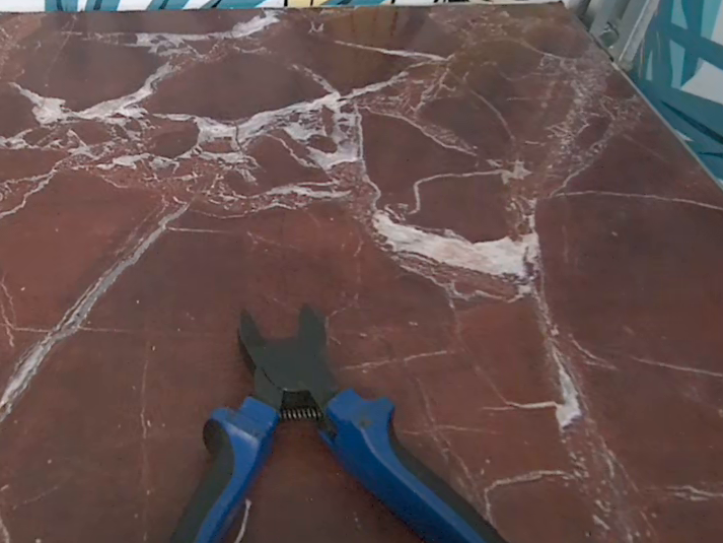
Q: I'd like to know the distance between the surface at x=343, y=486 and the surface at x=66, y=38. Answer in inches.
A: 10.9 inches
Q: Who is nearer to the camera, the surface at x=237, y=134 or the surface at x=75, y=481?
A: the surface at x=75, y=481
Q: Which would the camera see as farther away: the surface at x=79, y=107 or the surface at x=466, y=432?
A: the surface at x=79, y=107
